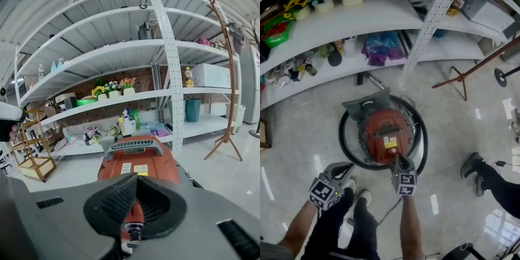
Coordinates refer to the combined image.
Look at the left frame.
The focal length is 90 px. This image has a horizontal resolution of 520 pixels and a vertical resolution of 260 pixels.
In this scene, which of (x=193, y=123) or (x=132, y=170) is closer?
(x=132, y=170)

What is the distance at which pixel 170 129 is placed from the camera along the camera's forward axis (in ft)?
3.389

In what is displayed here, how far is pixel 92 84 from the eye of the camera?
1.233 meters

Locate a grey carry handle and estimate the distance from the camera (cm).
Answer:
[133,147], 19.7 cm

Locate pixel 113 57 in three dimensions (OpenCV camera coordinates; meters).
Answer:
(-0.179, -0.713, 0.709)

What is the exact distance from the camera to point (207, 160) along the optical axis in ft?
1.859

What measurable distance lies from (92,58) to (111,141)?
0.772m

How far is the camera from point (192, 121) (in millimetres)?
926

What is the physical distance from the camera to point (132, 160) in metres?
0.208

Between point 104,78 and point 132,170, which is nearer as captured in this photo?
point 132,170

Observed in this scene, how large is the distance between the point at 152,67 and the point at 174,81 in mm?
661

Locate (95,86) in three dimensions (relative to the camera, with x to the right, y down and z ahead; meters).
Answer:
(-0.556, -0.680, 1.246)

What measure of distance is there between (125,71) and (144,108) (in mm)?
633

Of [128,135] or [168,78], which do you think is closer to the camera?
[128,135]

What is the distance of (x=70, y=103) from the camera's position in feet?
2.385

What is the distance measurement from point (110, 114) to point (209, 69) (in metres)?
1.430

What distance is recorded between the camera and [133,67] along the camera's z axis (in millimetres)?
1035

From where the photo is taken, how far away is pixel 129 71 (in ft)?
3.732
